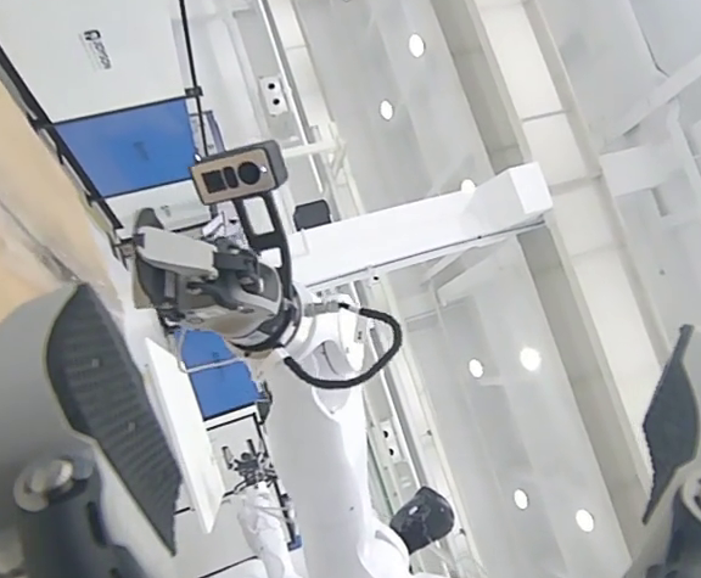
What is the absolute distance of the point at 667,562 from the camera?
69 mm

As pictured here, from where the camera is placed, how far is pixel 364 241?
20.311 ft

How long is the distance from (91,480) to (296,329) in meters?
0.376

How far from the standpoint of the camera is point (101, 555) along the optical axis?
0.245 feet

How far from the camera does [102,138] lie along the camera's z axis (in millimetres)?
4314

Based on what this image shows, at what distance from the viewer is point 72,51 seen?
3.420m

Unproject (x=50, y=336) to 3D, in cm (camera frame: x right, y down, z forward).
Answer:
(-4.7, 0.7, 9.3)

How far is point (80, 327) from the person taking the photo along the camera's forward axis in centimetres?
10.4

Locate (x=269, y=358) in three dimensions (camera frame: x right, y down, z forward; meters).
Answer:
(-0.063, 0.055, 0.464)

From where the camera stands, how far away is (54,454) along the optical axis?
82 mm

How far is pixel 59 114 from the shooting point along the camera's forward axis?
3965 mm

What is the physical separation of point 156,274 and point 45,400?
291 millimetres

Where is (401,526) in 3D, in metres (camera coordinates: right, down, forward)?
(0.196, 0.915, 2.202)

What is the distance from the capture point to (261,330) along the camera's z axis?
438 mm
